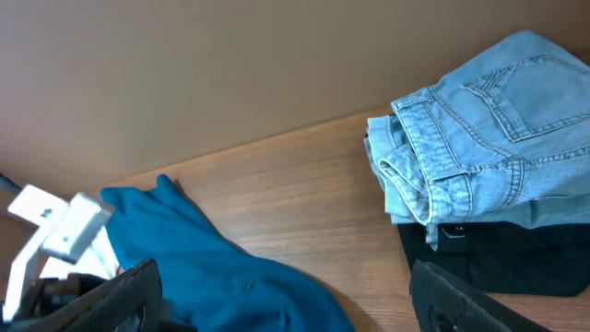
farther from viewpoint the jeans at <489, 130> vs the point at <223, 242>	the point at <223, 242>
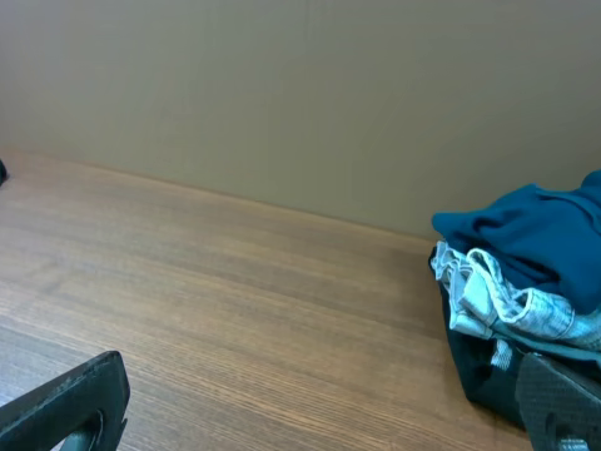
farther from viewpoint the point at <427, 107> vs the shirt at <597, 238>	the point at <427, 107>
